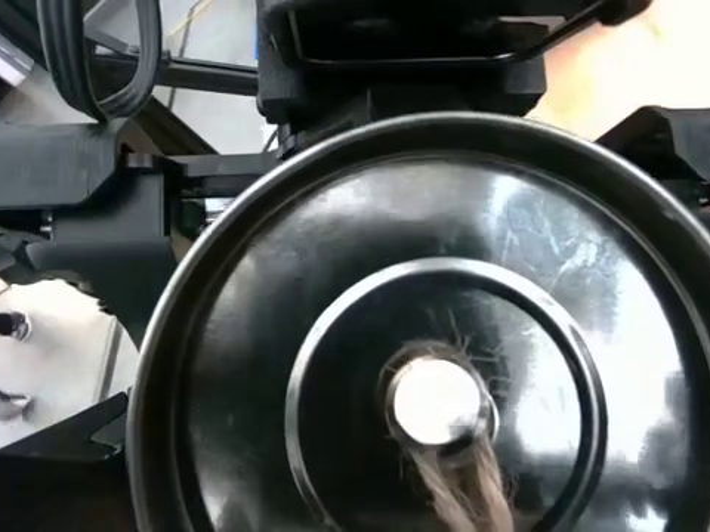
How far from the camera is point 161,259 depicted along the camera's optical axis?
0.096m

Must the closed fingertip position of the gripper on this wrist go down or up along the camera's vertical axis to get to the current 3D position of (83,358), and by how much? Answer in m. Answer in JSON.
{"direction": "down", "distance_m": 0.429}

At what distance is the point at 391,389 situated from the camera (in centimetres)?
6.4

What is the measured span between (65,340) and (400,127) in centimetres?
291.5

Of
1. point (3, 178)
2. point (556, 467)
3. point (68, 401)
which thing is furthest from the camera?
point (68, 401)

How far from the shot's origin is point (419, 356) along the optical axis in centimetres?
6.5

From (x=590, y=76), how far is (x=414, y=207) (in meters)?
0.424

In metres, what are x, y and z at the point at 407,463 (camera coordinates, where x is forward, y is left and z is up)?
(0.064, -0.007, -0.027)

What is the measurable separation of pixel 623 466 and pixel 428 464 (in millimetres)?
26

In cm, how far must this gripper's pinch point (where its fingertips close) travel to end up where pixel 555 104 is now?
38.4

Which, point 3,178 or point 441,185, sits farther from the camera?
point 3,178

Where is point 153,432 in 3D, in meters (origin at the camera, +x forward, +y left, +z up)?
(0.065, 0.027, -0.023)

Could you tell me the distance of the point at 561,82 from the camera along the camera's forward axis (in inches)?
16.73

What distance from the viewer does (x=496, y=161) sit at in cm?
6.8

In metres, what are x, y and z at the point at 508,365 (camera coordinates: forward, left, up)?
(0.064, -0.021, -0.014)

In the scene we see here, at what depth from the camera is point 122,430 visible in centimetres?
6.4

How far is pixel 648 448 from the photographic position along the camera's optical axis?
0.062 m

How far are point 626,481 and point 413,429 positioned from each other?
0.096 feet

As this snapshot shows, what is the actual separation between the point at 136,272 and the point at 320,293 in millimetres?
51

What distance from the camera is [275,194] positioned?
0.069 m

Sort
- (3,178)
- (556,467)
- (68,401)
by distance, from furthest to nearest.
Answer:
(68,401)
(3,178)
(556,467)

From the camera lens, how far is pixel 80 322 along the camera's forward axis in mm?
2538

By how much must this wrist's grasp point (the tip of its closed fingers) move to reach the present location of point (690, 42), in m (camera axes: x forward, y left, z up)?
(0.261, -0.251, 0.197)

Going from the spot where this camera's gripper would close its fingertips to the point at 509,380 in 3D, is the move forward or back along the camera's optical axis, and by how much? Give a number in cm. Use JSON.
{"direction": "back", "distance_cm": 4.5}

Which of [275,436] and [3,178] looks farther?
[3,178]

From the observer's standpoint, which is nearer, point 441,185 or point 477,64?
point 441,185

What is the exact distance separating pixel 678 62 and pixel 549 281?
0.409 meters
